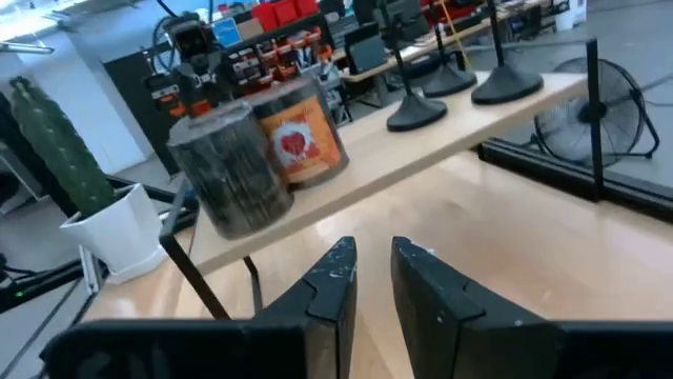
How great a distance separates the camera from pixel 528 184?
17.87 inches

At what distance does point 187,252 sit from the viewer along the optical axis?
0.301m

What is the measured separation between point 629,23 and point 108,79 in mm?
6075

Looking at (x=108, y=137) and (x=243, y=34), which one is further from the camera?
(x=108, y=137)

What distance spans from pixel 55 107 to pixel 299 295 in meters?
0.692

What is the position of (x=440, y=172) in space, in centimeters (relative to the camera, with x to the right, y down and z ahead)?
(17.1, -3.3, 57.4)

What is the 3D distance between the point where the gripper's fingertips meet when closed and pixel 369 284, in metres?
0.302

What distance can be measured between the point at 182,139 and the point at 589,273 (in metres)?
0.367

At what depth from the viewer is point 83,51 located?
3967 millimetres

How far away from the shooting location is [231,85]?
0.523 meters

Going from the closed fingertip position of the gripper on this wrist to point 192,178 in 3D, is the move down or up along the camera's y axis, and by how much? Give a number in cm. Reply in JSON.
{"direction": "up", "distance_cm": 2.9}

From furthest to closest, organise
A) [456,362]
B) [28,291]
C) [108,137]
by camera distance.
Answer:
1. [108,137]
2. [28,291]
3. [456,362]

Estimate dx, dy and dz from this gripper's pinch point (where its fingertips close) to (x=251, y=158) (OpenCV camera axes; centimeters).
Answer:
(-7.8, -4.4, 15.6)

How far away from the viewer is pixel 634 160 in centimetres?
174.5

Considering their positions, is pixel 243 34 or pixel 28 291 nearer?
pixel 28 291

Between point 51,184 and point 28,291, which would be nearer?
point 51,184

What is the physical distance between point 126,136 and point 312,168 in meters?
4.902

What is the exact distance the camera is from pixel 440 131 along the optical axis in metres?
0.331

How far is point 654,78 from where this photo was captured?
245.9 cm

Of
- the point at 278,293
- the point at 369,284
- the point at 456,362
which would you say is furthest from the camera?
the point at 278,293

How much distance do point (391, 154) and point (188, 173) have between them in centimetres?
17.8

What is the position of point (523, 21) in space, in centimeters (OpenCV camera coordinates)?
(170.8, -157.1, 312.7)

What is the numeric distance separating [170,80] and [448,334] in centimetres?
55.2

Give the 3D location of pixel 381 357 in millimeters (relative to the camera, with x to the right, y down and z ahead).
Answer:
(39, 150, 309)

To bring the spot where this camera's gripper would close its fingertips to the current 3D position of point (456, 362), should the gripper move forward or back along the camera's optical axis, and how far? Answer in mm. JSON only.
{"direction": "back", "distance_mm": 49}

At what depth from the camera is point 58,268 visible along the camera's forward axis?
0.752 meters

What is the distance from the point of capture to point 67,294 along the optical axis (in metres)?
0.679
